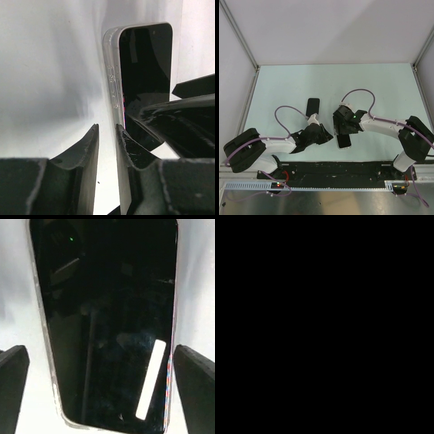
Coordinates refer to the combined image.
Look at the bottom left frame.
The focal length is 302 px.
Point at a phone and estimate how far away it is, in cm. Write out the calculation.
Pixel: (107, 317)
Edge pixels: (45, 320), (173, 320)
Apparent span = 173 − 45 = 128 px
True span ≈ 7.3 cm
Distance from the camera = focal length × true span ÷ apparent span = 302 × 7.3 ÷ 128 = 17.2 cm
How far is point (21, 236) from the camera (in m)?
0.167
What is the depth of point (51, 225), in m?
0.154
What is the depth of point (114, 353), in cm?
17.9
